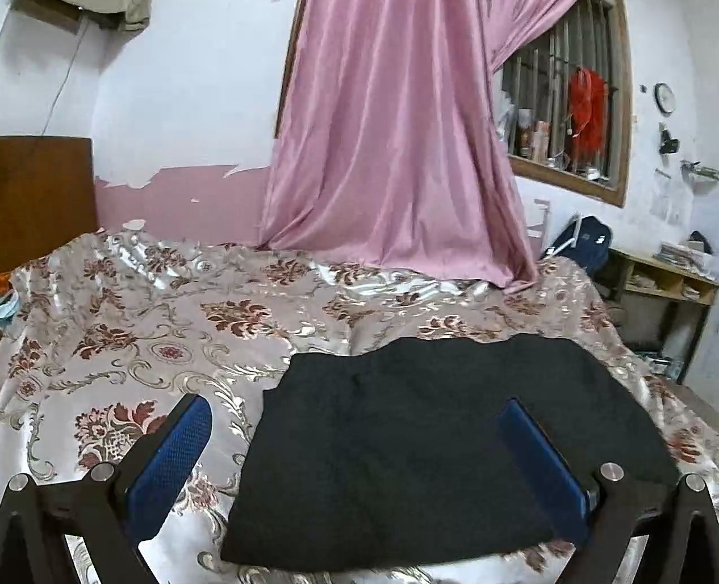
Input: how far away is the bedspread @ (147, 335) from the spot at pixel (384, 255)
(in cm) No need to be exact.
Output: About 101 centimetres apart.
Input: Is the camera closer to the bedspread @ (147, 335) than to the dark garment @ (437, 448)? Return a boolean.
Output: false
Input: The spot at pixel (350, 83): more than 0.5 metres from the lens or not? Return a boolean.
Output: true
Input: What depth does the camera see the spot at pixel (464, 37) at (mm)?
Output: 1053 millimetres from the camera.
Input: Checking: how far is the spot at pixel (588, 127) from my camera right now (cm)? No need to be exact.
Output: The spot at pixel (588, 127) sits about 135 centimetres away.
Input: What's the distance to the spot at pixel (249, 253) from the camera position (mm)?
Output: The depth is 1131 millimetres.
